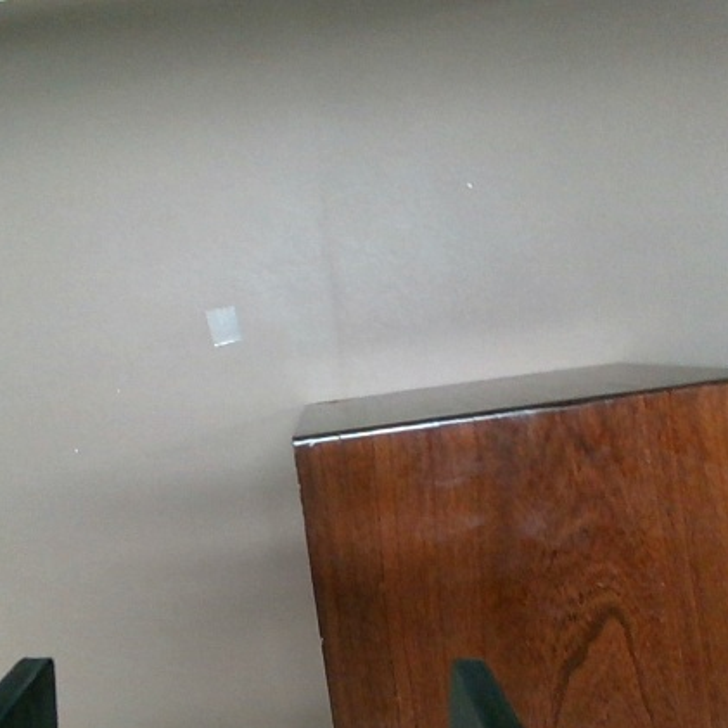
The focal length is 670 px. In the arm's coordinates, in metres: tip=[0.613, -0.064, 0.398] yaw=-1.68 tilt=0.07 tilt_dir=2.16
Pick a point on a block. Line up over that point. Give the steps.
Block: at (580, 528)
Where the gripper would land: (297, 490)
Error right in the image ≈ 0.148 m
Error up in the image ≈ -0.022 m
Image right, in the arm's axes = (cos(yaw), sin(yaw)) = (cos(-1.68), sin(-1.68)) = (-0.109, -0.994)
Image up, in the arm's axes = (-sin(yaw), cos(yaw)) = (0.994, -0.109)
Move = error right × image right + error up × image up = 0.148 × (-0.109, -0.994) + (-0.022) × (0.994, -0.109) = (-0.038, -0.145) m
Target = tip + move = (0.613, -0.064) + (-0.038, -0.145) = (0.575, -0.209) m
Length of the move = √((-0.038)² + (-0.145)²) = 0.150 m
Lined up already (within 0.02 m)? 0.150 ≥ 0.02, so no
